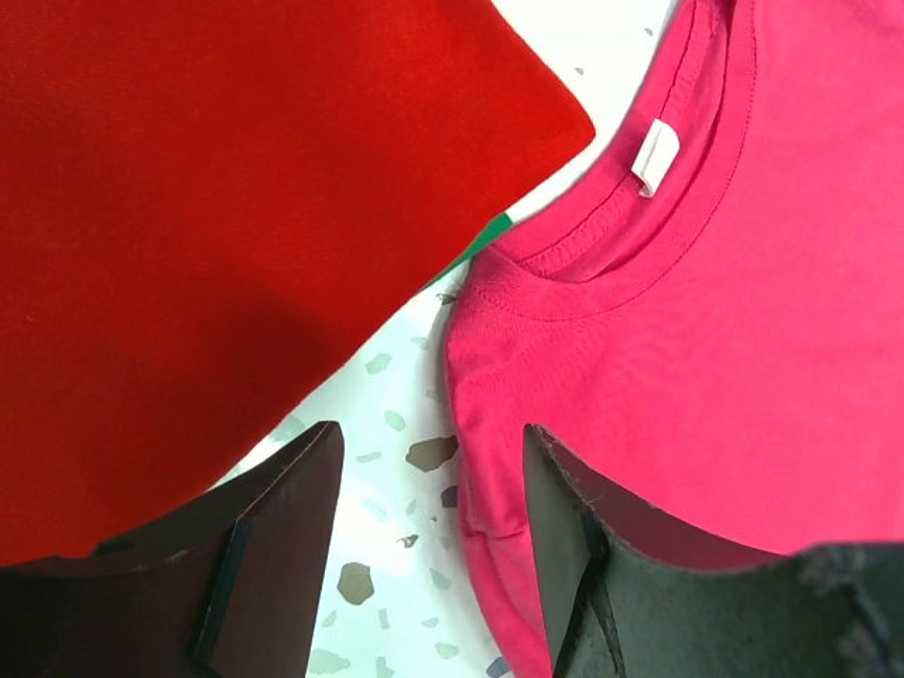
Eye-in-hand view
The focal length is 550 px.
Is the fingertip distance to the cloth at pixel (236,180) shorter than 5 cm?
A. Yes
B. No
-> B
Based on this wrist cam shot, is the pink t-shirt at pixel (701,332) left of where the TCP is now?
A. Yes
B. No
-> B
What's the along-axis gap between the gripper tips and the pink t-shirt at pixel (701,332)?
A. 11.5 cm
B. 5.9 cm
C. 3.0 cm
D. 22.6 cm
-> A
